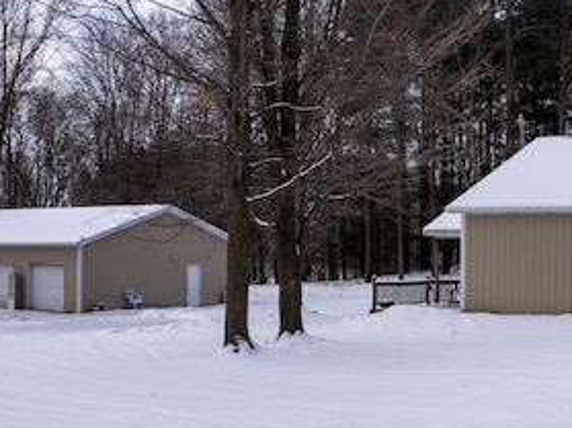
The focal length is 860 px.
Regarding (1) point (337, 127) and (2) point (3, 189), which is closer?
(1) point (337, 127)

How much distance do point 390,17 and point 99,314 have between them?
16098 millimetres

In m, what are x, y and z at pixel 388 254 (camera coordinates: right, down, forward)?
(5.69, 2.27, 47.65)

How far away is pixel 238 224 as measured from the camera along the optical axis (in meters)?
13.7

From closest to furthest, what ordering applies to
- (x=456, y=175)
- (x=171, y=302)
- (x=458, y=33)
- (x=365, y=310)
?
(x=458, y=33), (x=365, y=310), (x=171, y=302), (x=456, y=175)

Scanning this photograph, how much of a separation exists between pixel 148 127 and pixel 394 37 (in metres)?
29.7

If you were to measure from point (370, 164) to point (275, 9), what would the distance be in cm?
300

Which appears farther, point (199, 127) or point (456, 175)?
point (456, 175)

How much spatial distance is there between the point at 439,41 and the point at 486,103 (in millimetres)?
21189

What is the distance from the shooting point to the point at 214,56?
558 inches

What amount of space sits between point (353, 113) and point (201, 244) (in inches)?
741

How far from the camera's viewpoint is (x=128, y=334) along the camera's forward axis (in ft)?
58.9

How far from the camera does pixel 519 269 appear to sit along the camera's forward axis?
61.7ft

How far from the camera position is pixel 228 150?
13771 mm

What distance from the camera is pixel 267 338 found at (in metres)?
16.3

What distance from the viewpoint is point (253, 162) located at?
14180mm

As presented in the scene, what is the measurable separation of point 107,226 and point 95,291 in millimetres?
2132

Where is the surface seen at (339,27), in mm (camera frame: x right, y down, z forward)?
(848, -2911, 13629)

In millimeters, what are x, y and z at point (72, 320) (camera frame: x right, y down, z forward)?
(-5696, 2915, 24493)

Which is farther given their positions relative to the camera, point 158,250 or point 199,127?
point 158,250

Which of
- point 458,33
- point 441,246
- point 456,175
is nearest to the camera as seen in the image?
point 458,33

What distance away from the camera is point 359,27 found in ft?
45.9

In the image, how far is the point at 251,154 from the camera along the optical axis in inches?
536
